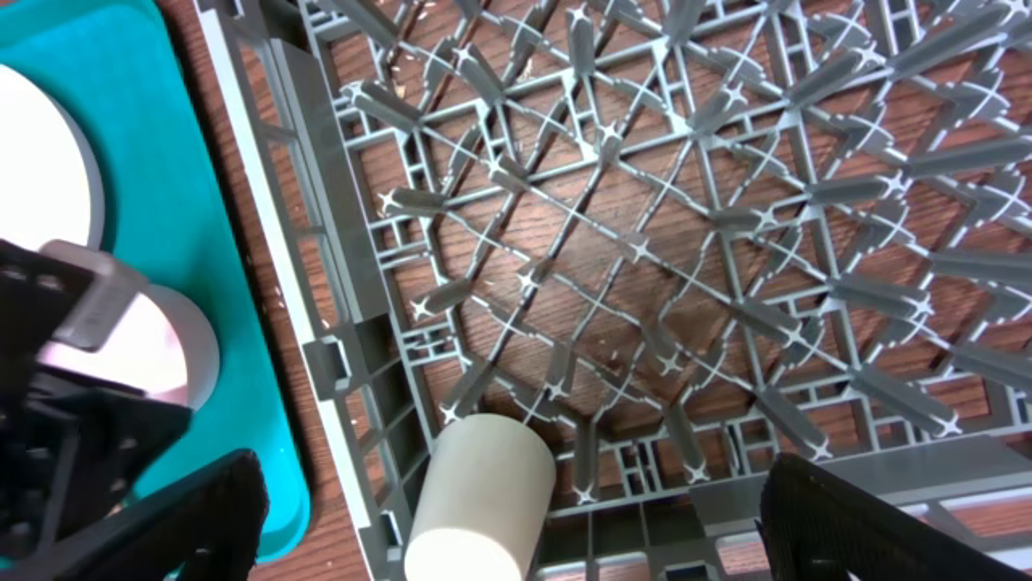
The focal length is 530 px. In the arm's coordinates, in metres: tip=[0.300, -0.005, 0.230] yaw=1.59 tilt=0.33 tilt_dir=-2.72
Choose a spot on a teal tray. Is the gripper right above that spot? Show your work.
Teal tray: pixel (87, 45)
Where the gripper would land: (563, 298)
Error right in the picture ≈ -0.331 m
Error up in the picture ≈ 0.165 m
Picture right, in the arm's axes = (cos(yaw), sin(yaw)) = (cos(1.59), sin(1.59)) = (-0.019, 1.000)
Picture up, in the arm's axes = (-sin(yaw), cos(yaw)) = (-1.000, -0.019)
Move = error right × picture right + error up × picture up = -0.331 × (-0.019, 1.000) + 0.165 × (-1.000, -0.019) = (-0.159, -0.334) m
Target = tip + move = (0.300, -0.005) + (-0.159, -0.334) = (0.141, -0.339) m
Length of the move = √((-0.159)² + (-0.334)²) = 0.370 m
Lined up (within 0.02 m)? 0.370 ≥ 0.02, so no
